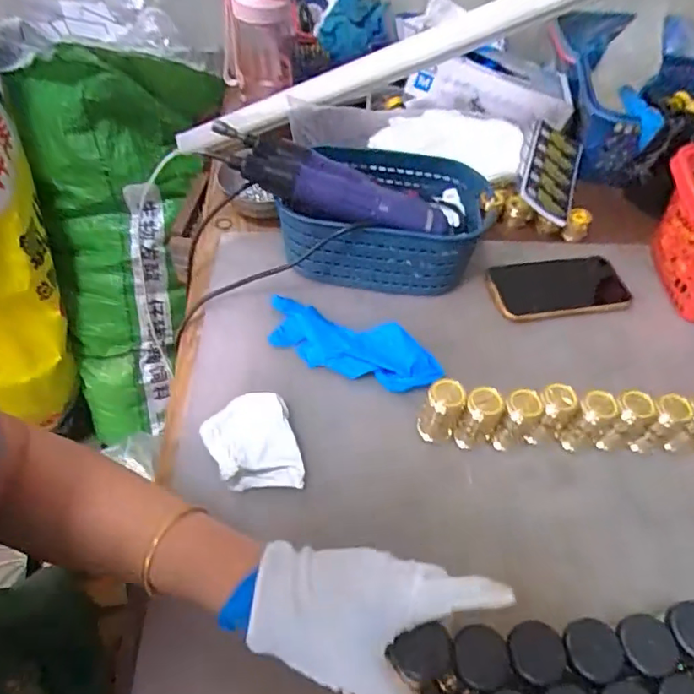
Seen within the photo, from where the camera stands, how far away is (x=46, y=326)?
0.813 metres

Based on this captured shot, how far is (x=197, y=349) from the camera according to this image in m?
0.551

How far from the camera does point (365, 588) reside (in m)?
0.335

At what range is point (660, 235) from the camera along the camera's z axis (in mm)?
614

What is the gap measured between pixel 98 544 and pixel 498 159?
606mm

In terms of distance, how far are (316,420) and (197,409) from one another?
112mm

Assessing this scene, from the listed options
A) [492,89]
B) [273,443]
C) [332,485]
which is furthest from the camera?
[492,89]

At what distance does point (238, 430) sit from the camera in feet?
1.516

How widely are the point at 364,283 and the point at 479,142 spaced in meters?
0.258

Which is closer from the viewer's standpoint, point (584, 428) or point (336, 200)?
point (584, 428)

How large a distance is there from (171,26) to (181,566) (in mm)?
757

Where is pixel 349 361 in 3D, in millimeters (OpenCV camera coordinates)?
(3, 14, 524)

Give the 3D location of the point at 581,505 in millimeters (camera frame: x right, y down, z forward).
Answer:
(205, 138, 481)

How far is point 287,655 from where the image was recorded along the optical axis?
0.322 metres

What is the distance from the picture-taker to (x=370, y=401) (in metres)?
0.514

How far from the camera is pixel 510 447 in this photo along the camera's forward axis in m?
0.496

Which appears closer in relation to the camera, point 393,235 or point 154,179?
point 393,235

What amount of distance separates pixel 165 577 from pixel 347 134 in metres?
0.510

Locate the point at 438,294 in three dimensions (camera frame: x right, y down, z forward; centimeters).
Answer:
(10.0, -5.8, 60.2)

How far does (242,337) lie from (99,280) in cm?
41.6

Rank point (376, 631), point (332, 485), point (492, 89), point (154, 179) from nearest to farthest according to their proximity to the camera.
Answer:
1. point (376, 631)
2. point (332, 485)
3. point (492, 89)
4. point (154, 179)

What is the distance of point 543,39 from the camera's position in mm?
763

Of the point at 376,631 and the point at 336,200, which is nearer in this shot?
the point at 376,631
